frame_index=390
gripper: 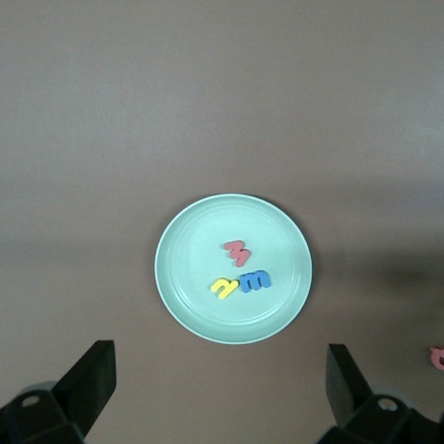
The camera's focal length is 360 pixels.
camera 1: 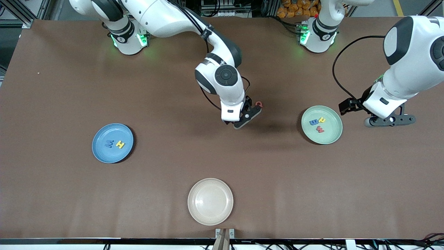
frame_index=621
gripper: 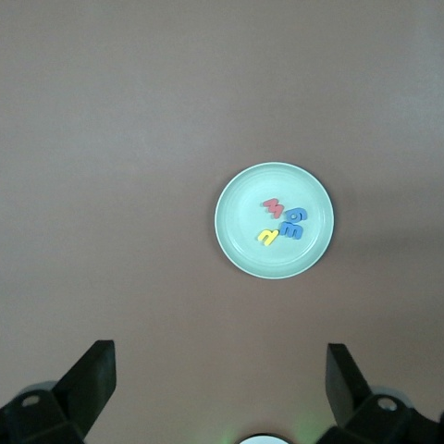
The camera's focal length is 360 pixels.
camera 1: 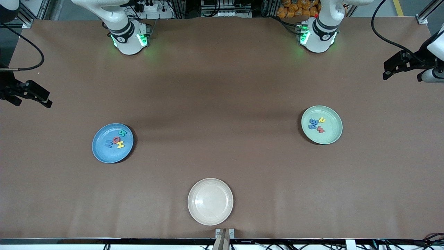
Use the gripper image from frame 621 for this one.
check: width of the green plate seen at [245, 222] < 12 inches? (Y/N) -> Y
